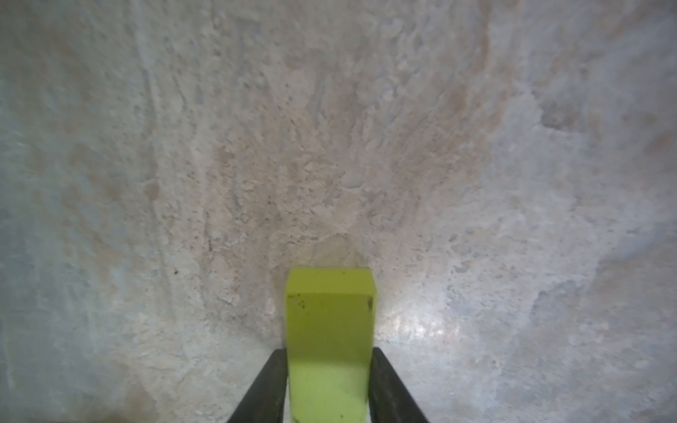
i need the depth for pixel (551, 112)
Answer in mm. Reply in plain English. 72 millimetres or so.
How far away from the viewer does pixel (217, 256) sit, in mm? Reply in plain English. Roughly 88 millimetres from the viewpoint.
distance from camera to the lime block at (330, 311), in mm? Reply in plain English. 77 millimetres from the camera.
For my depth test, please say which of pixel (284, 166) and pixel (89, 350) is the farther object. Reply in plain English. Pixel (89, 350) sits farther back.
